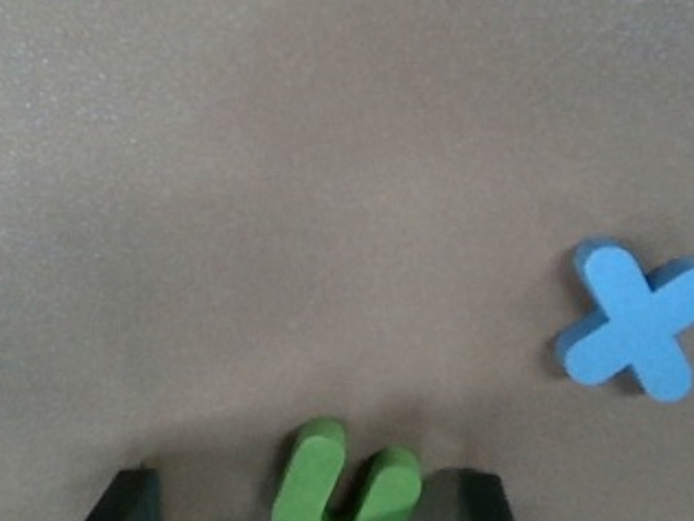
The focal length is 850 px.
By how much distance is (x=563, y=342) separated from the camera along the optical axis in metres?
0.147

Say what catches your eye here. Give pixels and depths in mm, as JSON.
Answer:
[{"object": "brown table", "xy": [200, 20], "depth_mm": 141}]

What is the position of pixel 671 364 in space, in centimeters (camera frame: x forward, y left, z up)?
(14.3, -5.5, -1.7)

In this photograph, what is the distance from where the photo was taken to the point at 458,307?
15.0 centimetres

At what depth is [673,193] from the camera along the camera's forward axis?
0.145 m

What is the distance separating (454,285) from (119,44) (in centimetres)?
7.1

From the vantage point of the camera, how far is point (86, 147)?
0.480 feet

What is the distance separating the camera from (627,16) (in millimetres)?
139

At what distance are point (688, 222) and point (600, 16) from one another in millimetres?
39

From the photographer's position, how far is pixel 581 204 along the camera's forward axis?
5.74 inches

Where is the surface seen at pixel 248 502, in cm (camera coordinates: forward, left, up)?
(15.9, 1.8, -4.5)

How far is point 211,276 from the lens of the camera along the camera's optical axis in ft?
0.493

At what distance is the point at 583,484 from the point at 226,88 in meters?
0.096

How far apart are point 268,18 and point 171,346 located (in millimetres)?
60

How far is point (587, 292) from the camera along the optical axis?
0.149 m
